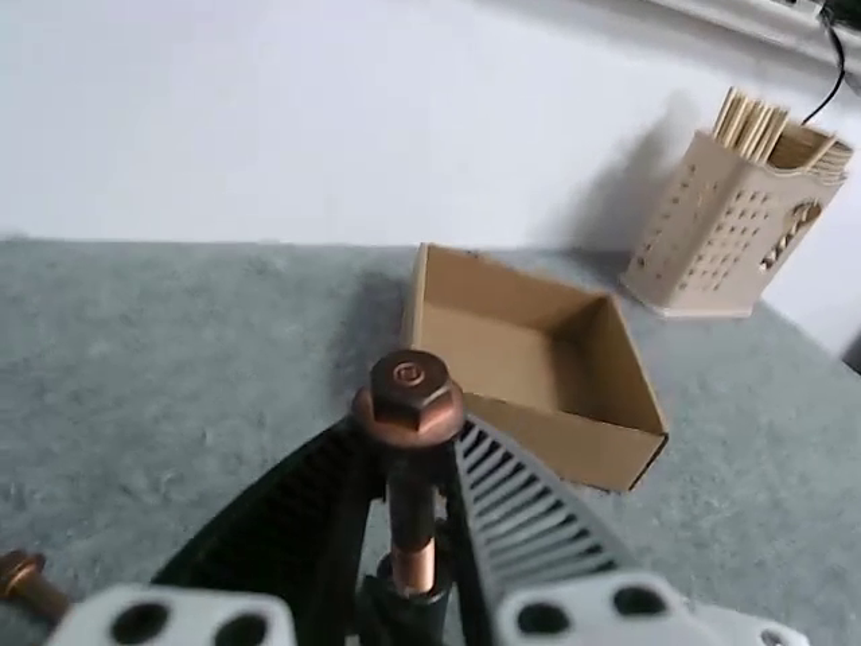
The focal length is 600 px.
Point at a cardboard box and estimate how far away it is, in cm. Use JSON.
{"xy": [540, 355], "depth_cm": 45.0}
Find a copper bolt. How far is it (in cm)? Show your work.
Location: (22, 582)
Endpoints: (24, 602), (45, 560)
Size in pixels = sqrt((45 - 24)^2 + (602 - 560)^2) = 47 px
Physical size: about 1.7 cm
Depth = focal length * physical size / size in pixels = 600 * 1.7 / 47 = 21.7 cm
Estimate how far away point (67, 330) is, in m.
0.34
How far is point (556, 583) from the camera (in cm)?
7.6
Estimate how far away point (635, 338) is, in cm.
52.0
